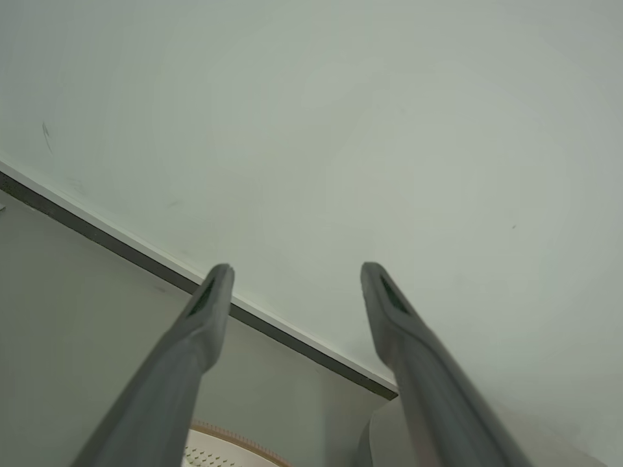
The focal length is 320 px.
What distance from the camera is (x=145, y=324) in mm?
629

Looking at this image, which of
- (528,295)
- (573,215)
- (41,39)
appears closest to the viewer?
(41,39)

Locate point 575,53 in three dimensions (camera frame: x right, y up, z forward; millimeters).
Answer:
(447, 305, 552)

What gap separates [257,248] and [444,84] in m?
0.480

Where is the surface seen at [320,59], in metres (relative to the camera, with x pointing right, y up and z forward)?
(0.016, 0.293, 0.545)

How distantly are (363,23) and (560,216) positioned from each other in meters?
0.565

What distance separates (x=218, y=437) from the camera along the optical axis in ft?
1.385

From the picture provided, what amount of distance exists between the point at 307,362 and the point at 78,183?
2.317 feet

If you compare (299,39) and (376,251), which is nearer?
(299,39)

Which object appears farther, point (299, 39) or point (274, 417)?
point (274, 417)

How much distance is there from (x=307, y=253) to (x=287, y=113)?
0.996 feet

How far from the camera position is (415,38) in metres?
0.537

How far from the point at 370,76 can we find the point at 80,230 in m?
0.683

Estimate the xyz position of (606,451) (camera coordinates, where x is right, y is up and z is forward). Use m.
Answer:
(1.137, -0.836, 1.172)

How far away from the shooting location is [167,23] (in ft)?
1.664

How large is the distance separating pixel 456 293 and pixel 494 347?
0.244 m

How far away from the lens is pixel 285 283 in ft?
2.505

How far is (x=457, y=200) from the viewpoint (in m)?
0.672

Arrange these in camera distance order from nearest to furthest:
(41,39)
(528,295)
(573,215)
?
1. (41,39)
2. (573,215)
3. (528,295)

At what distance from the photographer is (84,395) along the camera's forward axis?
0.463 meters

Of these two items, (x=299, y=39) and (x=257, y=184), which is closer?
(x=299, y=39)

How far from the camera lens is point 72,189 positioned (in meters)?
0.630

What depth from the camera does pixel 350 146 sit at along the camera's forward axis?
0.614 meters
